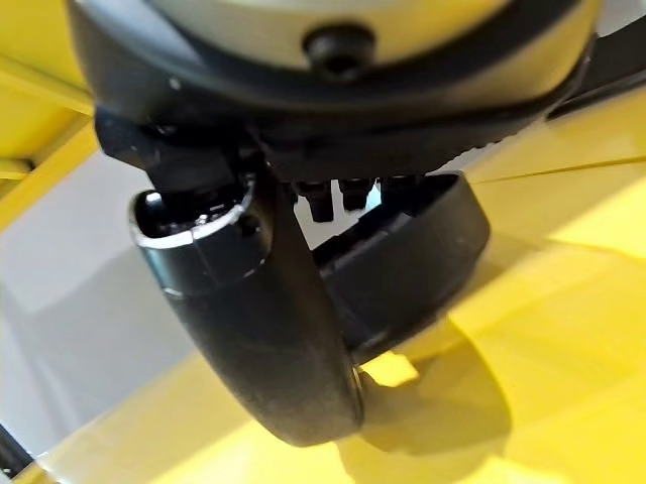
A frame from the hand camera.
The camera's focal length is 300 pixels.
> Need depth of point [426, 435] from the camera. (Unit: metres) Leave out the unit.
0.084
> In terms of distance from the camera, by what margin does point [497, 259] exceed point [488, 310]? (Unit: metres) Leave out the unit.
0.025
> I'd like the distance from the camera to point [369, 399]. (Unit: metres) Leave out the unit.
0.111
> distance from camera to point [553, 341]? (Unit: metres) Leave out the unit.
0.083
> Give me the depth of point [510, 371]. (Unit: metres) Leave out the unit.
0.083
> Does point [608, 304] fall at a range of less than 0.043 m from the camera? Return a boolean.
False
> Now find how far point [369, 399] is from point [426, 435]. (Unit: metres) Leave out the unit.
0.030
